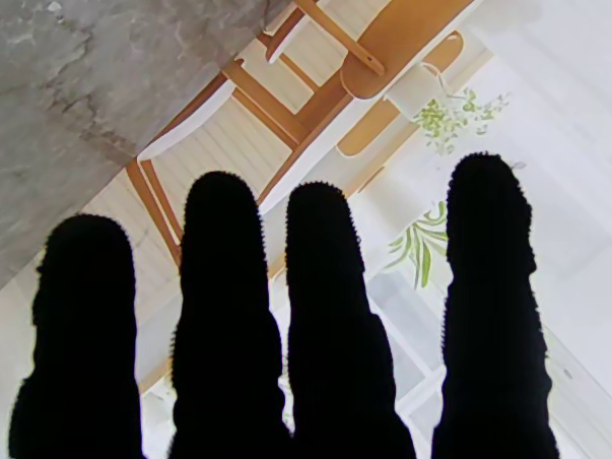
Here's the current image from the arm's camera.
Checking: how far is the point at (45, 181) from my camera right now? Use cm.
Roughly 46.5 cm
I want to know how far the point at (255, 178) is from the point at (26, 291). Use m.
Roughly 0.260 m
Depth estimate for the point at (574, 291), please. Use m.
Roughly 0.425 m
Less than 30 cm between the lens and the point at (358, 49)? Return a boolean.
False
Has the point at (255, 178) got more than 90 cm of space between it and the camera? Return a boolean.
False
